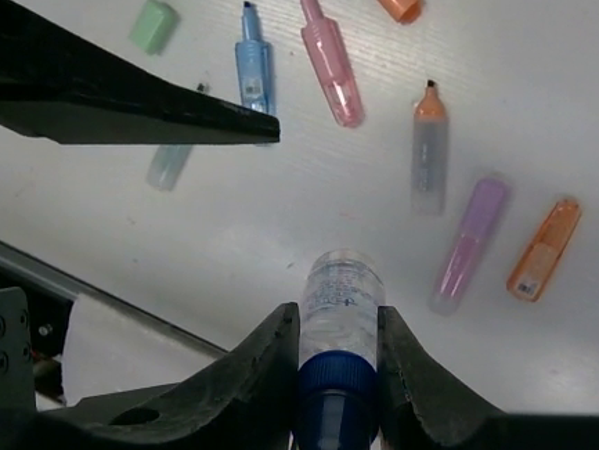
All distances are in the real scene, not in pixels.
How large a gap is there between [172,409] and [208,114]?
0.093 metres

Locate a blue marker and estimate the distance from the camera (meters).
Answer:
[252, 58], 0.448 meters

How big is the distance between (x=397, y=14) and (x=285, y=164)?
0.492 ft

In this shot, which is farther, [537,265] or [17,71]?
[537,265]

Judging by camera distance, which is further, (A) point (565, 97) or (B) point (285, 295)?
(B) point (285, 295)

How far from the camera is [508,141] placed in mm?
402

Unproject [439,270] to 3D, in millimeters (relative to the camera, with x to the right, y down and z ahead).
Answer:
(116, 38, 440)

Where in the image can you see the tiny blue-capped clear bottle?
(345, 283)

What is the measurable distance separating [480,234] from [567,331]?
10.8 centimetres

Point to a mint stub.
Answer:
(154, 25)

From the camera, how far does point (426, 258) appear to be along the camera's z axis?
0.443 metres

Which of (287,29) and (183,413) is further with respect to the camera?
(287,29)

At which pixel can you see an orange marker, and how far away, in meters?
(541,249), 0.399 meters

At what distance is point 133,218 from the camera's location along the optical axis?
0.536 metres

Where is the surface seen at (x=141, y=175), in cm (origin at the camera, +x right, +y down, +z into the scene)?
(-14.5, -4.6, 52.2)

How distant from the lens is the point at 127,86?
13.7 cm

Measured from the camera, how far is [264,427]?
9.6 centimetres

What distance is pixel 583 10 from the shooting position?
367mm

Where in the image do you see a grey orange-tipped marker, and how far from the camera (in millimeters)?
(428, 151), 421 millimeters

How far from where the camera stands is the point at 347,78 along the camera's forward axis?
0.430 meters

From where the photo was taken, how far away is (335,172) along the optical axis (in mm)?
456

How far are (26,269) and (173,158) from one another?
0.217 m

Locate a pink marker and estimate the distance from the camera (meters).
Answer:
[329, 56], 0.427 meters
